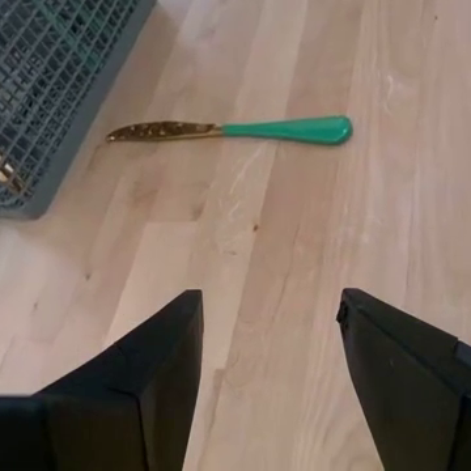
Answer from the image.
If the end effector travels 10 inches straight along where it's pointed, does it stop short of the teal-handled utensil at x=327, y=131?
nope
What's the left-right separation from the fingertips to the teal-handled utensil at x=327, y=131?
2.1 inches to the right
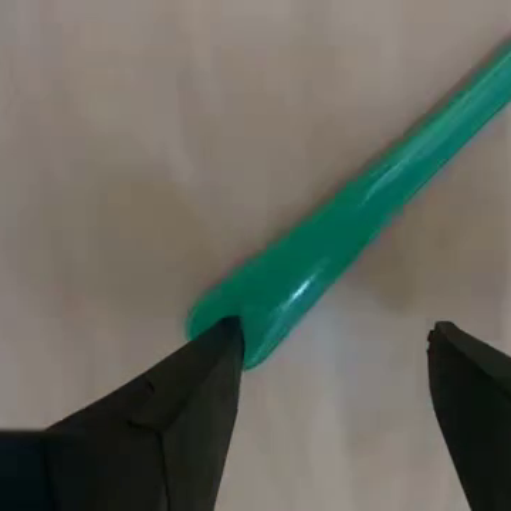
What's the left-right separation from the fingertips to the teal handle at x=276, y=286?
0.6 inches to the left
